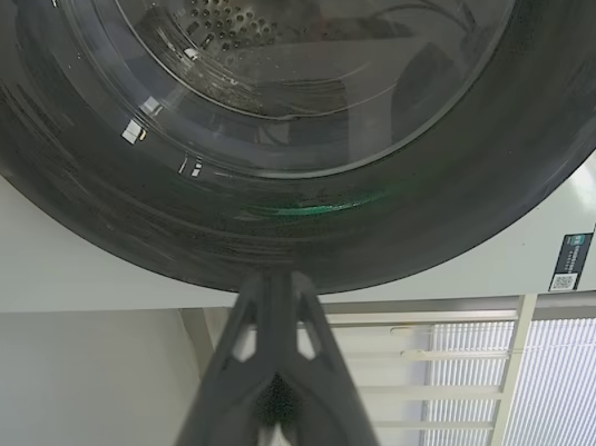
Q1. depth of the spot at (147, 402)
[cm]
A1. 140.0 cm.

Q2. Report the depth value at the spot at (534, 437). [cm]
A2. 184.9 cm.

Q3. From where this photo was taken, how far away is the spot at (510, 273)? [cm]
A3. 49.4 cm.

Q4. From where the camera stands, is the spot at (394, 348) or the spot at (221, 87) closer?
A4. The spot at (221, 87).

Q5. What is the Euclidean distance between the spot at (534, 437) and the spot at (510, 273)? [cm]
A5. 162.4 cm.

